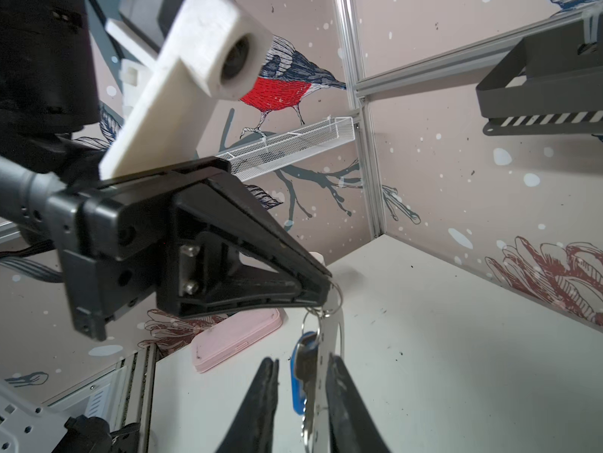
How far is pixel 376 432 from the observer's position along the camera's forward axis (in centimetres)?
6.3

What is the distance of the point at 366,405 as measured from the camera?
1.320 feet

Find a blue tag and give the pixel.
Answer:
(297, 400)

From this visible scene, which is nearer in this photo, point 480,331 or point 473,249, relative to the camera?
point 480,331

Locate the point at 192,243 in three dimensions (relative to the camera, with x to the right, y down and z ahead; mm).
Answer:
(-51, 7, 118)

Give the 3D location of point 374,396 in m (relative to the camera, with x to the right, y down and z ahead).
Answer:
(0.116, 0.254, 0.410)

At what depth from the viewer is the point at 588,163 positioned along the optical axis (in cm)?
37.9

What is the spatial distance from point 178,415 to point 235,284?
0.484 metres

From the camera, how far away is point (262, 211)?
134 mm

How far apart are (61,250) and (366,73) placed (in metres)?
0.747

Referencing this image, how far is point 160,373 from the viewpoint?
568 millimetres

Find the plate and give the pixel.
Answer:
(327, 338)

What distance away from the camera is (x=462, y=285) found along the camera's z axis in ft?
1.814

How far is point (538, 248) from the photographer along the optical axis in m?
0.477

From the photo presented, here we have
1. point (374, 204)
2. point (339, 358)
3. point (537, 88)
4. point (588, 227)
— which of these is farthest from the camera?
point (374, 204)

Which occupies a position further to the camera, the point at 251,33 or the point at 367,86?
the point at 367,86

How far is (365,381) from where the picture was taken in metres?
0.434

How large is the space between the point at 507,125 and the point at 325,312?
364mm

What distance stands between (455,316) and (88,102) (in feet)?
1.938

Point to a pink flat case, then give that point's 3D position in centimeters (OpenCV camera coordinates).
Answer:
[238,337], at (-13.8, 22.7, 56.0)
